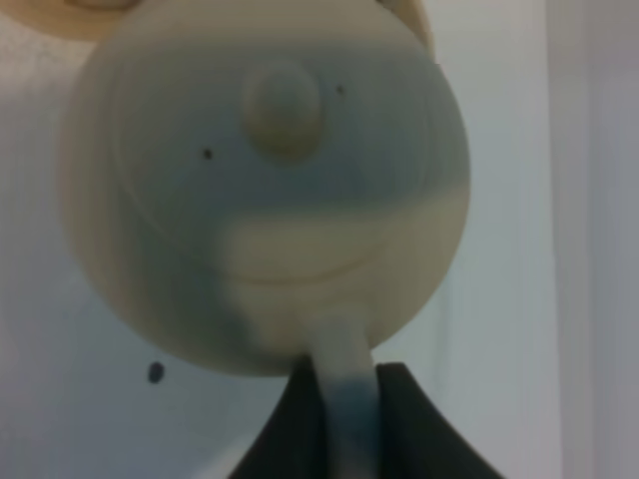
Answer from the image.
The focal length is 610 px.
The estimated depth of the spot at pixel [537, 299] from the camera is 0.370m.
Judging by eye, the spot at pixel [507, 39] is 0.329m from the camera.
From the viewpoint of this photo, the spot at pixel [513, 124] is 0.336m away.
A straight line from the spot at pixel [513, 124] to the spot at pixel [537, 299] would be 0.109m long.
From the viewpoint, the spot at pixel [521, 462] is farther than the spot at pixel [31, 197] by approximately 0.216m.
The distance between the lens and the spot at pixel [224, 386] is 0.222m.
